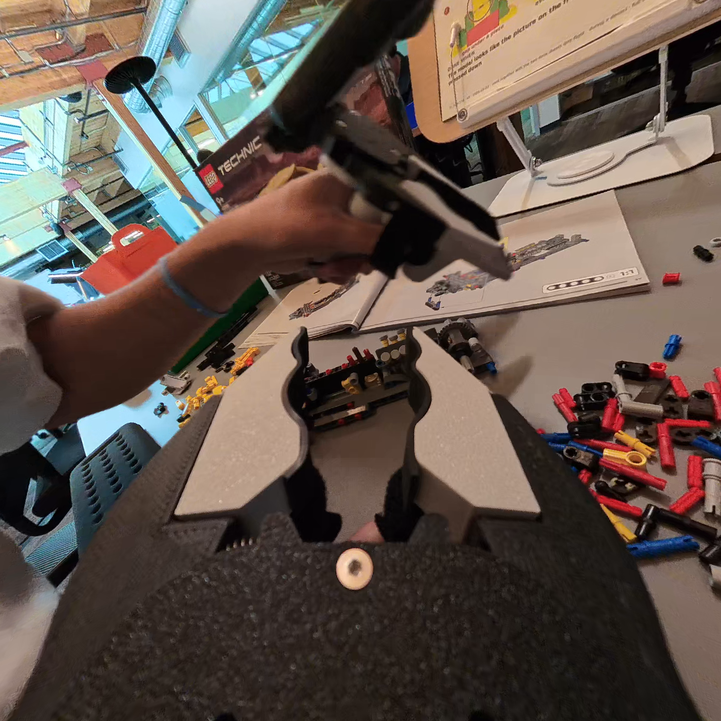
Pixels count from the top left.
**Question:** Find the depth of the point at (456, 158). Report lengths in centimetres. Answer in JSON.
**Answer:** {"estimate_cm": 180.1}

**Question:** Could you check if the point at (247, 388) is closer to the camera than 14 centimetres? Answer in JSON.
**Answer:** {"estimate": true}

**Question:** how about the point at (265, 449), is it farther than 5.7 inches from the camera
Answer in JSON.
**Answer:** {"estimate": false}

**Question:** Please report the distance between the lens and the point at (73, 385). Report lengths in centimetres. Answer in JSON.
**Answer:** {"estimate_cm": 28.9}

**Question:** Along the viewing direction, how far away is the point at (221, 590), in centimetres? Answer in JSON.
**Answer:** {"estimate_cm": 4.7}

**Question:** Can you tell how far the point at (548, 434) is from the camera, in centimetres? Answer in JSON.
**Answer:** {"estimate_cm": 17.4}

